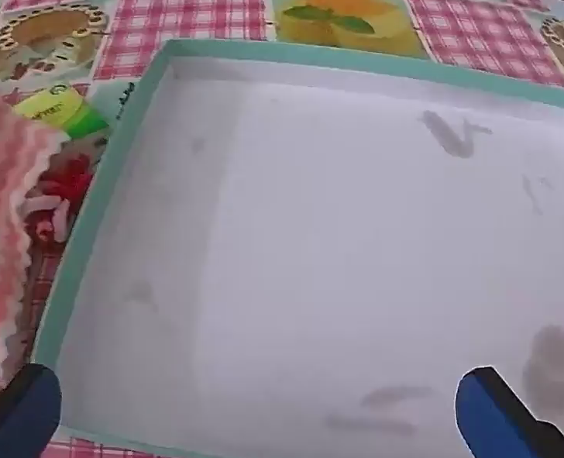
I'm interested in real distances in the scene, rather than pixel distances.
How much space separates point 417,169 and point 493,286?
79 mm

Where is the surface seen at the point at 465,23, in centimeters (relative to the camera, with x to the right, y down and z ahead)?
(16.0, -17.5, 36.0)

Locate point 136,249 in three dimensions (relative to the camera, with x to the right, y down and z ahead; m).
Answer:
(-0.070, 0.010, 0.222)

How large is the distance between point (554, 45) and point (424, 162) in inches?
9.10

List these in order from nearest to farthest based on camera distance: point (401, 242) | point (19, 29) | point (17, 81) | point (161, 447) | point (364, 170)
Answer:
point (161, 447) → point (401, 242) → point (364, 170) → point (17, 81) → point (19, 29)

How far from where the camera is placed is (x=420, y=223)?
238 millimetres

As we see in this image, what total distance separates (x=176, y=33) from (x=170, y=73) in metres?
0.07

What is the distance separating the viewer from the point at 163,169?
25.1cm

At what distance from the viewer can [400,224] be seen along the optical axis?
0.780ft

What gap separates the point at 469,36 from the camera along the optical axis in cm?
35.0

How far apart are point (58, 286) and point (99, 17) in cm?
26.4

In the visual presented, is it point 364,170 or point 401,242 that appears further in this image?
point 364,170

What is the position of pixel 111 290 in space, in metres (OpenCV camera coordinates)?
(-0.079, 0.029, 0.209)

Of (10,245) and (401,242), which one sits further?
(401,242)

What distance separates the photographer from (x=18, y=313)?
172 millimetres

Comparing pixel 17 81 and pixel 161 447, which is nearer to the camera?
pixel 161 447

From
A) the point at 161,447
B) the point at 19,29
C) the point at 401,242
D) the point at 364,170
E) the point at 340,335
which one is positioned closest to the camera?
the point at 161,447

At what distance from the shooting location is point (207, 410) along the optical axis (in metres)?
0.18

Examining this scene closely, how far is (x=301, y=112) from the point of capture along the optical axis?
280mm

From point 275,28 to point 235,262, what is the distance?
20.4 centimetres

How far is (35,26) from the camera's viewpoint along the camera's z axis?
34.0cm

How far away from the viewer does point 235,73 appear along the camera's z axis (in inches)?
11.46
